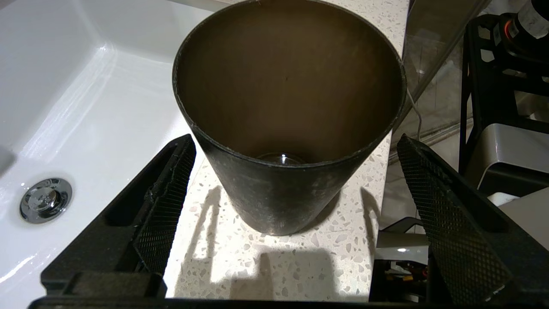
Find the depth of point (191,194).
194 millimeters
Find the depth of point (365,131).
123 millimeters
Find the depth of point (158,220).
87 millimeters
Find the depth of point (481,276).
71 millimeters
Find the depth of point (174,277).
166 millimeters
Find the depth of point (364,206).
186 millimeters
